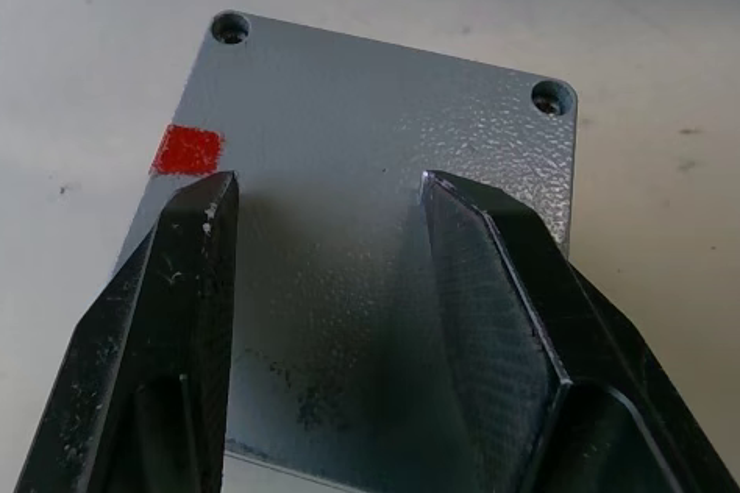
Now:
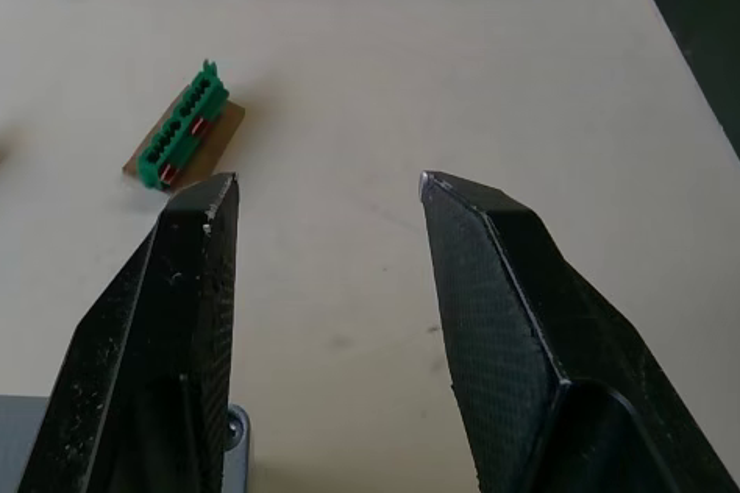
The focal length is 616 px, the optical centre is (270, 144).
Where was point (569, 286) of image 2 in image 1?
on the gripper
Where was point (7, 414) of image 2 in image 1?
[333, 45]
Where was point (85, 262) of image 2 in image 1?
[331, 1]
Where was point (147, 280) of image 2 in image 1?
on the gripper
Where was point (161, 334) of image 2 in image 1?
on the gripper
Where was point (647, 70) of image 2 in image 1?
out of view
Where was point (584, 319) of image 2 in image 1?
on the gripper
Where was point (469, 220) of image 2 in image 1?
on the gripper
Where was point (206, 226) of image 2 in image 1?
on the gripper
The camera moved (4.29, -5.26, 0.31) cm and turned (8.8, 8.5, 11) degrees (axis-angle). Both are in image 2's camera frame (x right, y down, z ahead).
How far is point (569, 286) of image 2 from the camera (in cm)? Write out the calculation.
Same point in image 1: it moves with the camera, so can't triangulate
Depth ≈ 6.6 cm
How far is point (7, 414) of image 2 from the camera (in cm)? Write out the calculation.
Same point in image 1: (333, 45)
Lens distortion: small
With the camera's turn undone = (333, 45) rotated by (-8.8, -8.5, -11) degrees = (231, 139)
Parallax in y = 139 − 414 = -275 px
Pixels from centre = 139 − 144 = -5 px
Depth = (focal length × move down − pixels from centre × move ahead) / parallax = (616 × (-5.26) − (-5) × 0.31) / (-275) = (-3240.16 − (-1.55)) / (-275) = -3238.61 / (-275) = 11.8 cm
